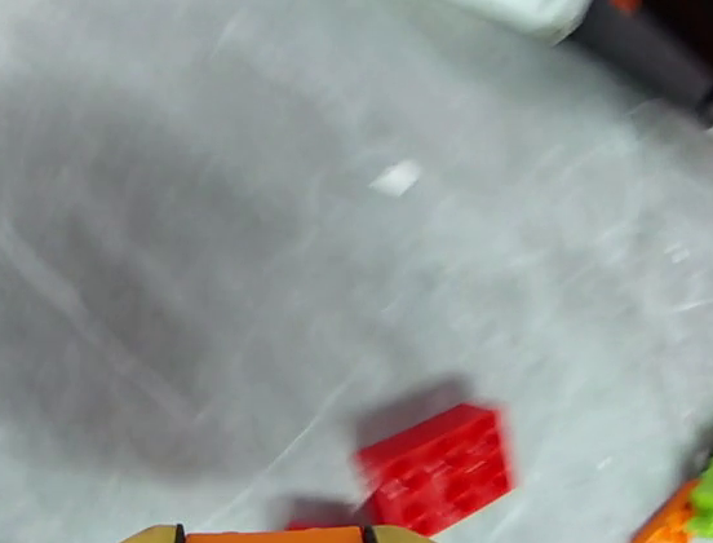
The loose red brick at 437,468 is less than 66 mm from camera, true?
No
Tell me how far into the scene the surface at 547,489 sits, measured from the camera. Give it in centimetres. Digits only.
20.1
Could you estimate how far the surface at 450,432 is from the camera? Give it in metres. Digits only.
0.164
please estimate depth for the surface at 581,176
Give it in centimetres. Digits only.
22.1
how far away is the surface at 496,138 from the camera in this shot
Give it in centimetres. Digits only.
20.3
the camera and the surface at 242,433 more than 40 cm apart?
No
